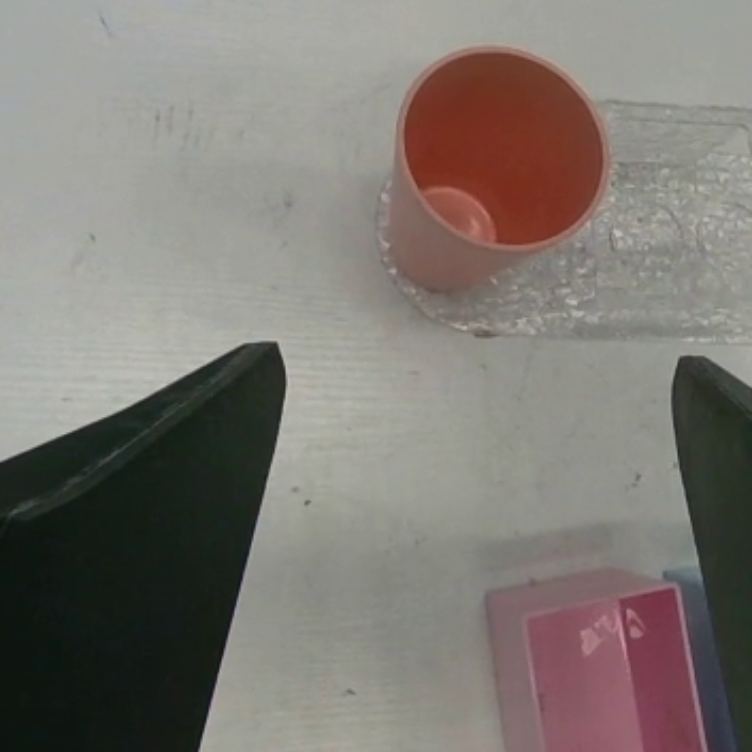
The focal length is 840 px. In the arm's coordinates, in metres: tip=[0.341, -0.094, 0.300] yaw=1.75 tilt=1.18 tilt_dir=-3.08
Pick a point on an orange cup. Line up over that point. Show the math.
Orange cup: at (499, 156)
Spot straight below the gripper: (338, 460)
Gap right in the picture ≈ 0.065 m
Gap up in the picture ≈ 0.145 m
Picture right, in the arm's axes = (cos(yaw), sin(yaw)) = (cos(1.75), sin(1.75)) = (-0.178, 0.984)
Picture up, in the arm's axes = (-sin(yaw), cos(yaw)) = (-0.984, -0.178)
Move = gap right × picture right + gap up × picture up = 0.065 × (-0.178, 0.984) + 0.145 × (-0.984, -0.178) = (-0.154, 0.038) m
Goal = tip + move = (0.341, -0.094) + (-0.154, 0.038) = (0.187, -0.056) m
Length of the move = √((-0.154)² + 0.038²) = 0.159 m
Lined up already (within 0.02 m)? 0.159 ≥ 0.02, so no
